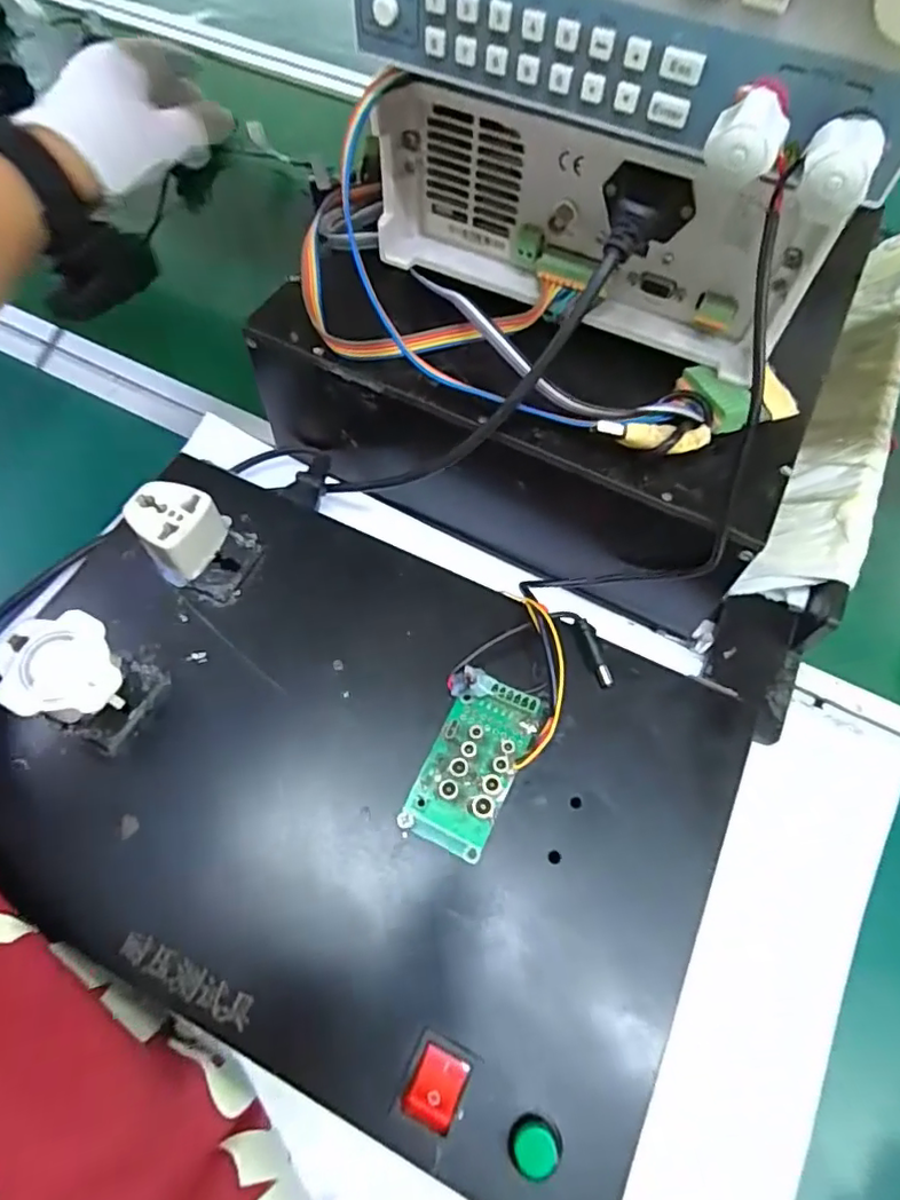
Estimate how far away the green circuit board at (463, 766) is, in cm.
29.2
